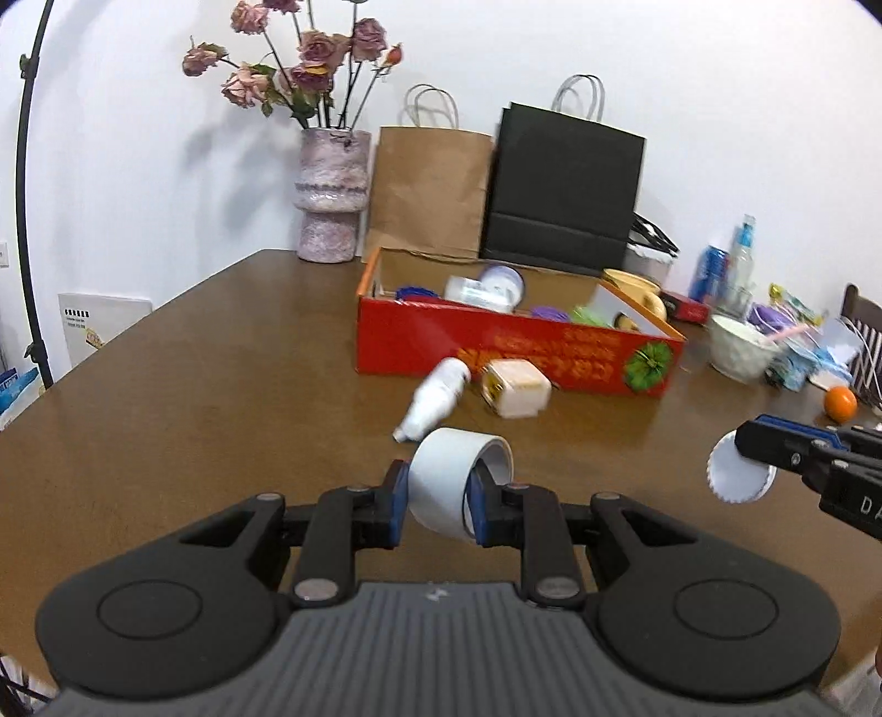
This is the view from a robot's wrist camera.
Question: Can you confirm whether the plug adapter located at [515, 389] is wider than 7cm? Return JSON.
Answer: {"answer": false}

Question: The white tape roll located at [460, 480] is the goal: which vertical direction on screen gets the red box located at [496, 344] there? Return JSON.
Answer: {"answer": "down"}

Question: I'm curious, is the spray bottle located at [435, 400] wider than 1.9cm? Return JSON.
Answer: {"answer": true}

